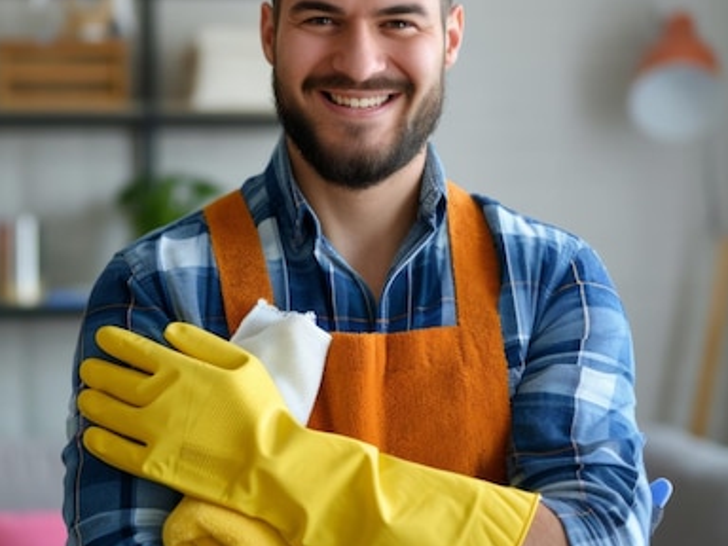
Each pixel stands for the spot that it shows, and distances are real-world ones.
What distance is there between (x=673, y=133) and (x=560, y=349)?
3064mm

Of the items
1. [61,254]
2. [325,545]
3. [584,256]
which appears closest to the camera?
[325,545]

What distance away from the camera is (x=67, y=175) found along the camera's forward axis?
4147mm

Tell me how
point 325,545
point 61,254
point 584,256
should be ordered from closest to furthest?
point 325,545
point 584,256
point 61,254

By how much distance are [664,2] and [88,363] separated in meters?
3.50

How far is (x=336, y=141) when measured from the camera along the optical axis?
4.12 feet

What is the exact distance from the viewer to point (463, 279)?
4.25ft

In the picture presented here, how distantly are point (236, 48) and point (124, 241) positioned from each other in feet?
2.29

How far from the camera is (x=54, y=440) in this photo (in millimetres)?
3195

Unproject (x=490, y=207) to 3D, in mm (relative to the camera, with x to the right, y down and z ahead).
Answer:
(122, -63, 1352)

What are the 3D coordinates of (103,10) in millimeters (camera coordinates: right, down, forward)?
(-727, -732, 3839)

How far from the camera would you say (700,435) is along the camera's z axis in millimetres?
4395

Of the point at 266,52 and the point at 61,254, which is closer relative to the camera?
the point at 266,52

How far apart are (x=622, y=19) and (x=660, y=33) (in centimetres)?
12

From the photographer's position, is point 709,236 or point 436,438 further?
point 709,236

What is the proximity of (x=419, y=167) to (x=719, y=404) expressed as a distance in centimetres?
336

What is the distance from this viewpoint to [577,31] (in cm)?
434

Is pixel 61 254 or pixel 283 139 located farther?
pixel 61 254

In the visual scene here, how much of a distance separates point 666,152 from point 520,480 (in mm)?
3300

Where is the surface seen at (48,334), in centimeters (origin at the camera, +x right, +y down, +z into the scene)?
(-96, 19, 418)

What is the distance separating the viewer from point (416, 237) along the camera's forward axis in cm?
130

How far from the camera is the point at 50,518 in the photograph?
2.95 meters

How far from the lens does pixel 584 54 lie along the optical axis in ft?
14.2
